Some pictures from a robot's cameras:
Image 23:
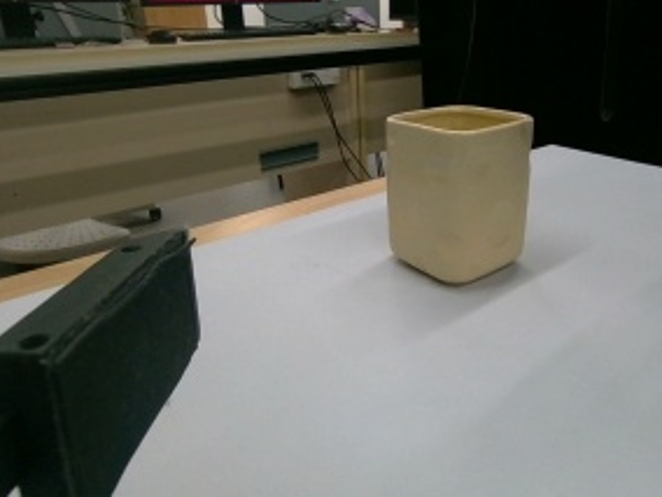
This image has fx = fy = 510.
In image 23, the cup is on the right.
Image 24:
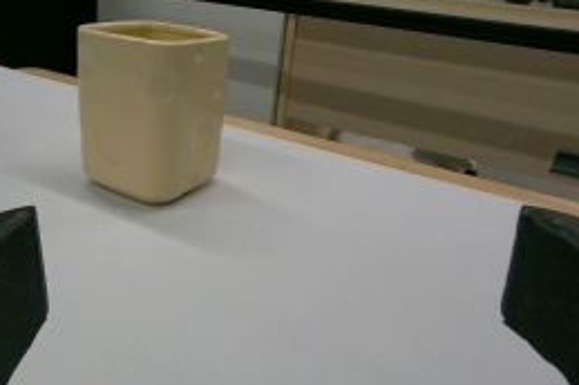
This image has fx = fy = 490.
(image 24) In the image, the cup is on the left.
